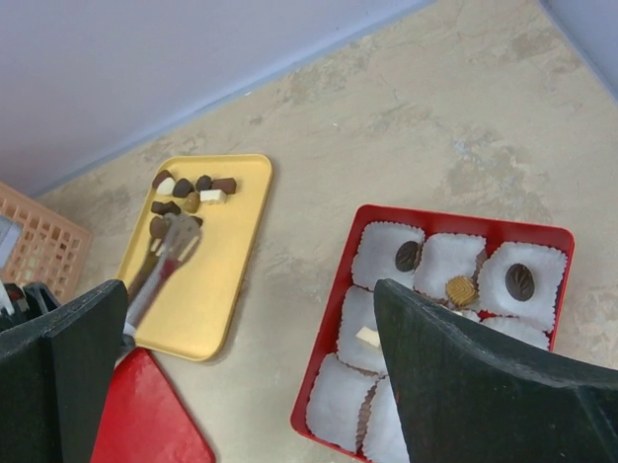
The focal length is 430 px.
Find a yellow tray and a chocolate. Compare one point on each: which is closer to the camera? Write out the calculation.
Yellow tray: pixel (183, 330), depth ≈ 58.3 cm
Chocolate: pixel (520, 283), depth ≈ 41.1 cm
Depths: 41.1 < 58.3
Answer: chocolate
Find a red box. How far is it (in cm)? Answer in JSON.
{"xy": [500, 231], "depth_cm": 42.7}
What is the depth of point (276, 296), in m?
0.54
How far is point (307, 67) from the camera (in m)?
0.68
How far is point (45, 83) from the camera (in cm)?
70.0
